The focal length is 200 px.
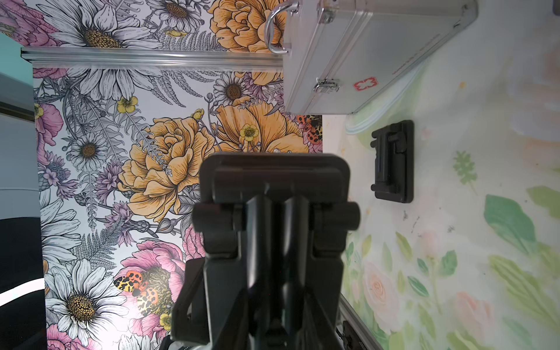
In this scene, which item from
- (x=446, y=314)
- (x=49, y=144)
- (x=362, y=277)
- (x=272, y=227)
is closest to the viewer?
(x=272, y=227)

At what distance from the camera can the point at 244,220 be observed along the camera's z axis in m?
0.076

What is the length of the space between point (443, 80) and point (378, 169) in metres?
0.131

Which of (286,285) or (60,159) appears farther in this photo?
(60,159)

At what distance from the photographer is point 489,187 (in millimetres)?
193

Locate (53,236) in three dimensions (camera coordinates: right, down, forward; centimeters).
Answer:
(-72.8, 16.2, 64.2)

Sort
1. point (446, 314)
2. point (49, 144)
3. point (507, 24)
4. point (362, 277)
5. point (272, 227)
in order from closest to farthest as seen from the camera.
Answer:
point (272, 227) → point (507, 24) → point (446, 314) → point (362, 277) → point (49, 144)

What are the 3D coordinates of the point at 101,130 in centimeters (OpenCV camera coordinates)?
(-57.3, -16.2, 64.7)

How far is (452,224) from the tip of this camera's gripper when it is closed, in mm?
248

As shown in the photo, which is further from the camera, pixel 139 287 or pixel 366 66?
pixel 139 287

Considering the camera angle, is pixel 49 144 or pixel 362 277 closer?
pixel 362 277

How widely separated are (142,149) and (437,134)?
30.50 inches

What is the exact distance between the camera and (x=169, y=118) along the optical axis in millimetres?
666

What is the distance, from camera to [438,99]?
0.243 m

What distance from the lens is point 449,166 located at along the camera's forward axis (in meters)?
0.232

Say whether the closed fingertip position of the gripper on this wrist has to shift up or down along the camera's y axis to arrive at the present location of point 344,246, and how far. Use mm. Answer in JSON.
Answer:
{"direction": "up", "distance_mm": 25}

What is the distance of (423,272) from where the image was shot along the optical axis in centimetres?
27.2

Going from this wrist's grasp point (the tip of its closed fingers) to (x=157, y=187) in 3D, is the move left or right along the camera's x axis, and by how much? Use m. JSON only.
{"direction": "left", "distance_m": 0.401}

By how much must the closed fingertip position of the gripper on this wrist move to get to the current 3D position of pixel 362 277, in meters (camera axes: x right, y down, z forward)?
(0.191, 0.143, 0.335)

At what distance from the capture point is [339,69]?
0.903 feet

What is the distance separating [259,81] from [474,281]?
704 mm

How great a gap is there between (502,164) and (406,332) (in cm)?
26.4

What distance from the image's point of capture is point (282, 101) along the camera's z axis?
70.6 centimetres

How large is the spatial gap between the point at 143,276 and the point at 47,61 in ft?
2.323

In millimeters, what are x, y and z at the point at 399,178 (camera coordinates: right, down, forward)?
(184, -7, 290)

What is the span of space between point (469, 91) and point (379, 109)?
152 millimetres

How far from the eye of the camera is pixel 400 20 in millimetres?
198
